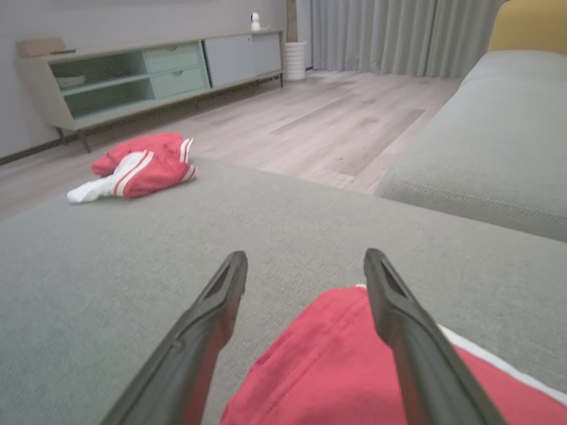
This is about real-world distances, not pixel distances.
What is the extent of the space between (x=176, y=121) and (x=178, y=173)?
6.511 feet

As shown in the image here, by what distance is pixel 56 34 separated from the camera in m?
1.831

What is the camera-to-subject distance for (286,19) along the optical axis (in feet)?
10.757

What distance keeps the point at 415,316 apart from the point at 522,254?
278 mm

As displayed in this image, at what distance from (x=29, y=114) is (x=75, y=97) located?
296mm

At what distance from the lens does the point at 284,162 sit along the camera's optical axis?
1.463 metres

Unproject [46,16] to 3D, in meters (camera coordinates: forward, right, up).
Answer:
(1.767, -1.371, 1.133)

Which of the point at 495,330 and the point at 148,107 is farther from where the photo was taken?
the point at 148,107

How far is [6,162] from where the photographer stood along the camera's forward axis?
1789 mm

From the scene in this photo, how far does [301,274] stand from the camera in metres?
0.259

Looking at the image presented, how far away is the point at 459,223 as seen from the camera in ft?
1.067

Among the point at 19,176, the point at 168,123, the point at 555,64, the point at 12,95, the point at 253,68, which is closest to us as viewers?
the point at 555,64

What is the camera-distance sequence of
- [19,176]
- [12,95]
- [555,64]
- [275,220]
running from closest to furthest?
[275,220] → [555,64] → [19,176] → [12,95]

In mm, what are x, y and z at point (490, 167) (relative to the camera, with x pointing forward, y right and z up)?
(477, 352, 78)

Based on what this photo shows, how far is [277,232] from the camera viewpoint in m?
0.319

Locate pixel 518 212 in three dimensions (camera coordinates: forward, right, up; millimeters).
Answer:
(413, 354, 1)

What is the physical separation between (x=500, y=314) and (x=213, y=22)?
10.087 feet

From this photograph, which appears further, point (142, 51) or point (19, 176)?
point (142, 51)

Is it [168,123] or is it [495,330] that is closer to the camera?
[495,330]

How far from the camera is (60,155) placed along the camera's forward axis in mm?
1821

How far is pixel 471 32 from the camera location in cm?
281.4

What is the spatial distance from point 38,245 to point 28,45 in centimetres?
194.0

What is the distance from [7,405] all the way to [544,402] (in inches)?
13.25
